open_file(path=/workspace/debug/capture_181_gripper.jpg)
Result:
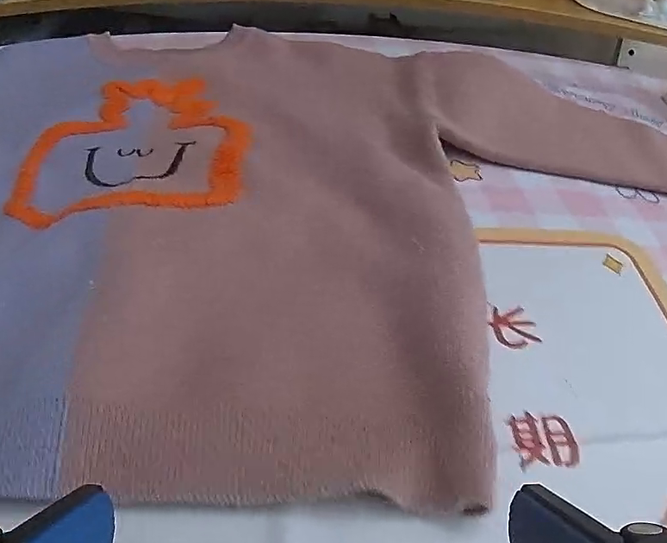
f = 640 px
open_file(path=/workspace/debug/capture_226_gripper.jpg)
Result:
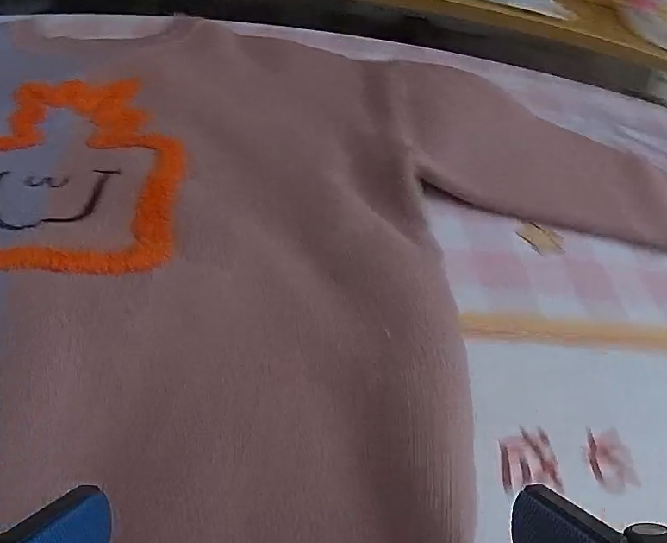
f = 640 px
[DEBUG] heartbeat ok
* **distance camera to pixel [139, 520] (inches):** 6.9
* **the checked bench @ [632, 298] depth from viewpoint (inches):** 12.4
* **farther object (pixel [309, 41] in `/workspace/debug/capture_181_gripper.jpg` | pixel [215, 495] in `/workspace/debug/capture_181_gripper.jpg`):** pixel [309, 41] in `/workspace/debug/capture_181_gripper.jpg`
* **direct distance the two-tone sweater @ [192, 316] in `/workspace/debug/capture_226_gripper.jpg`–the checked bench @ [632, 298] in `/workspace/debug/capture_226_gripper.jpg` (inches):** 8.9
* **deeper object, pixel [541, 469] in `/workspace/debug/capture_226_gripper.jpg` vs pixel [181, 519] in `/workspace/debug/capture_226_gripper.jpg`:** pixel [541, 469] in `/workspace/debug/capture_226_gripper.jpg`
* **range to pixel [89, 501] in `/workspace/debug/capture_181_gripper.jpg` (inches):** 4.3
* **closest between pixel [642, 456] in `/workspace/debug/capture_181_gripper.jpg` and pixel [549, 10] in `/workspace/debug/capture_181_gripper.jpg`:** pixel [642, 456] in `/workspace/debug/capture_181_gripper.jpg`
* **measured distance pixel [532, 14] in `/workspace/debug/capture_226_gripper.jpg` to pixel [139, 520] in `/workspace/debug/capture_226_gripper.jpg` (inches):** 21.0
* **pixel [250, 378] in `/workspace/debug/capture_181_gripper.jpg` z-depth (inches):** 9.8
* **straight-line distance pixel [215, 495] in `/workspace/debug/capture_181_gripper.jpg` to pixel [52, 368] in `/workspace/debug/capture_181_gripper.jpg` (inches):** 3.4
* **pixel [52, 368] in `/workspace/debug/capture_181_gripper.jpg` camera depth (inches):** 9.3
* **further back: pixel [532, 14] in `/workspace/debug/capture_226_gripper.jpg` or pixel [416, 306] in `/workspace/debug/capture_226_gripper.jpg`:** pixel [532, 14] in `/workspace/debug/capture_226_gripper.jpg`
